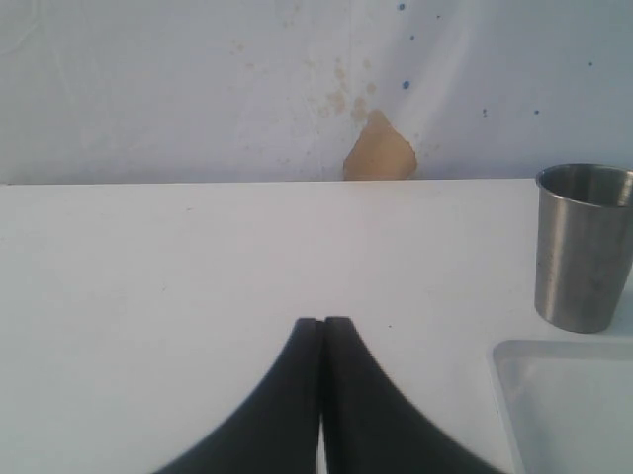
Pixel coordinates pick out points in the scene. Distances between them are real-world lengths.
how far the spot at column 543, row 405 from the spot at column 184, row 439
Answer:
About 24.8 cm.
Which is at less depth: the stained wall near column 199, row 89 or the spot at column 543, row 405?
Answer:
The spot at column 543, row 405.
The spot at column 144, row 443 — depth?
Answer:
About 32.8 cm.
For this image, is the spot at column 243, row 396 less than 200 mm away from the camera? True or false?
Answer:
False.
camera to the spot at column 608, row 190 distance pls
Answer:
About 41.5 cm.
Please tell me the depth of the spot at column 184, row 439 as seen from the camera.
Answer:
About 33.0 cm.
